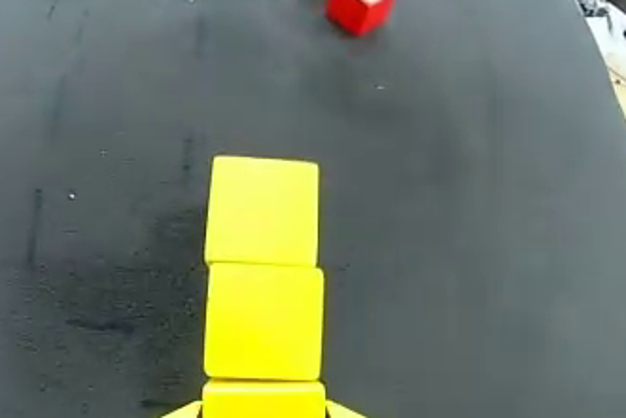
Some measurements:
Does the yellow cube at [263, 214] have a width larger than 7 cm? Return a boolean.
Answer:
False
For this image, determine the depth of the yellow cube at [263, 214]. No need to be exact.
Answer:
Around 10 cm.
